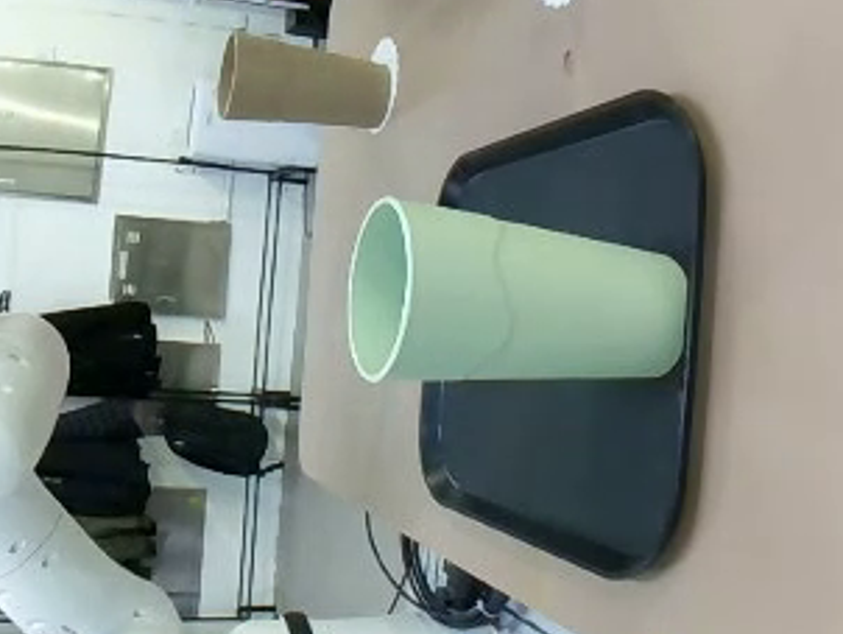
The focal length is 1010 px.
Does the tan cup at [269, 79] exceed the width that fits between gripper fingers opened to 13 cm?
no
The tray at [573, 467] is fixed. To meet it, should the tan cup at [269, 79] go farther from the camera or closer to the camera? Reply with one of those two words.
closer
Horizontally, relative to the tan cup at [269, 79], is the tray at [573, 467] left or right in the picture?
right
